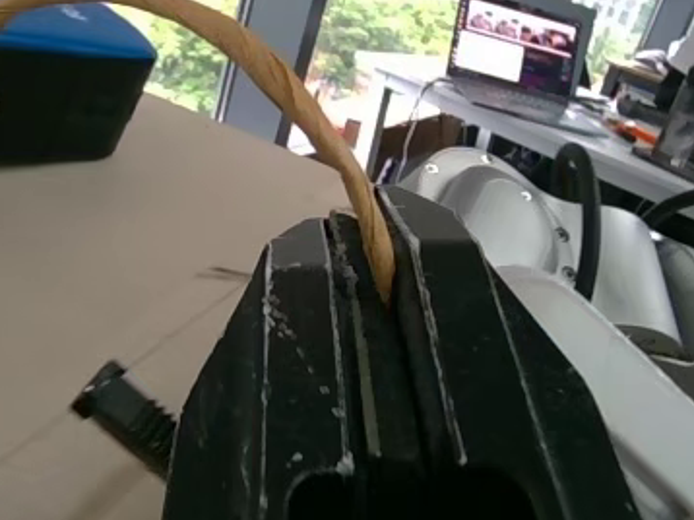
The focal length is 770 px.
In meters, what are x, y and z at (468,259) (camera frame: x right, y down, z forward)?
(0.011, 0.000, 0.075)

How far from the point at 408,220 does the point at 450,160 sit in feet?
0.550

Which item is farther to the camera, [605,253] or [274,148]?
[274,148]

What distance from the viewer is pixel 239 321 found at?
69 millimetres

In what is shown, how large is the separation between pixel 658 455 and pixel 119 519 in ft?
0.722

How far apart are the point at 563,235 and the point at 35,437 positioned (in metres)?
0.221

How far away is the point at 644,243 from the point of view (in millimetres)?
260

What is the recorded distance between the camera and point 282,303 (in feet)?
0.227

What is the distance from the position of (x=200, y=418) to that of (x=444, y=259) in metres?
0.027

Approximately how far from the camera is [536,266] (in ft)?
0.758

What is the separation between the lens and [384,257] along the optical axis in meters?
0.076

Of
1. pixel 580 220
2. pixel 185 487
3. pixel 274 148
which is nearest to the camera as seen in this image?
pixel 185 487

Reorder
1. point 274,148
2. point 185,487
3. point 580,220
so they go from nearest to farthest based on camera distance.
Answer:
point 185,487 < point 580,220 < point 274,148

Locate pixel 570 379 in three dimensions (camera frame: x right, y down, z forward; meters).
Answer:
(0.018, 0.010, 0.067)

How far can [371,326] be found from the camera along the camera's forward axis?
0.236 feet

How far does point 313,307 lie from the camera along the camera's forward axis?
6.9 cm

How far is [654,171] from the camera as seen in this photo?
1.443m

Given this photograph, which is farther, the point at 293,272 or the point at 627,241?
the point at 627,241

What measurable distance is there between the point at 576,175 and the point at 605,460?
0.205 m

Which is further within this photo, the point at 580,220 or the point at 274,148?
the point at 274,148

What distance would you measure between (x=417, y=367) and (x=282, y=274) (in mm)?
15

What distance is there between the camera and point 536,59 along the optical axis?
1702 mm

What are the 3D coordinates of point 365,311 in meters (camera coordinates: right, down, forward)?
(0.002, 0.005, 0.073)
